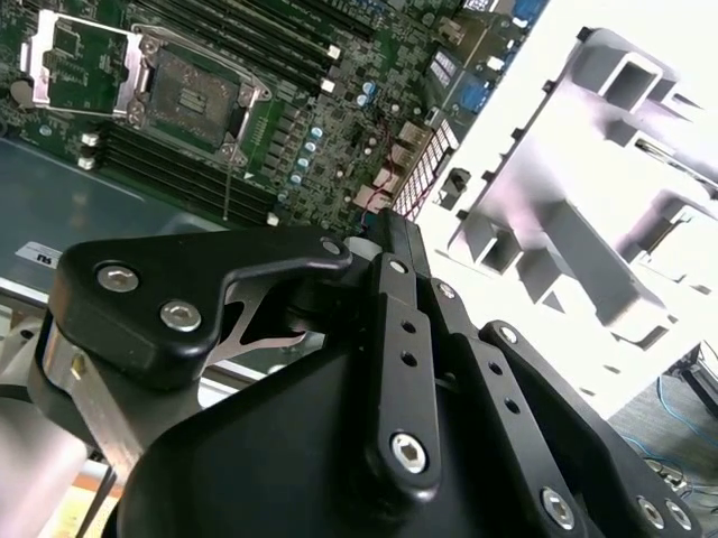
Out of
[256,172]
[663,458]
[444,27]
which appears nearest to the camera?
[444,27]

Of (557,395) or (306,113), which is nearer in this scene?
(557,395)

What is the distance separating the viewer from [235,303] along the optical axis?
9.6 cm

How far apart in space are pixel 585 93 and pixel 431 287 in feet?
0.941

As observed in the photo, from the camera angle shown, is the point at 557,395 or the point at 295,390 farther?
the point at 557,395

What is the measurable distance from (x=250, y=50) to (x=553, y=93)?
222 millimetres

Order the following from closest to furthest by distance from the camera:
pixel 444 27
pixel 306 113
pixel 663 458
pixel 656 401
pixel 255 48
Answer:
pixel 444 27 < pixel 255 48 < pixel 306 113 < pixel 656 401 < pixel 663 458

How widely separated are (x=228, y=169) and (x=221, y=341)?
273 millimetres

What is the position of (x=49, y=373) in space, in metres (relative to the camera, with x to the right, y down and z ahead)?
(-0.057, 0.020, 0.081)

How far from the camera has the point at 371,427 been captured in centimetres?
6.4

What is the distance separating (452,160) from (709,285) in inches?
14.86

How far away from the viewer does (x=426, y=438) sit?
66 mm

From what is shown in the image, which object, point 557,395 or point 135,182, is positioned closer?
point 557,395

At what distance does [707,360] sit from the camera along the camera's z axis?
116.4 cm

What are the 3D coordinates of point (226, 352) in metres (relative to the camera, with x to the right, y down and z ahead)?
(-0.029, 0.019, 0.098)

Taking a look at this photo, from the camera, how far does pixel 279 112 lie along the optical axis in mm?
329

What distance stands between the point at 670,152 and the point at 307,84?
0.892ft

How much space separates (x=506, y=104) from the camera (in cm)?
17.7

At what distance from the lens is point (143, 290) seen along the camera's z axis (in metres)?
0.074

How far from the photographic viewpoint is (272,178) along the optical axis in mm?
355

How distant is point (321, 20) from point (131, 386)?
0.951 feet

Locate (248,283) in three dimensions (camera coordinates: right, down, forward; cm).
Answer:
(-2.2, 0.3, 9.2)

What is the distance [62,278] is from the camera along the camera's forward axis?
0.234 ft
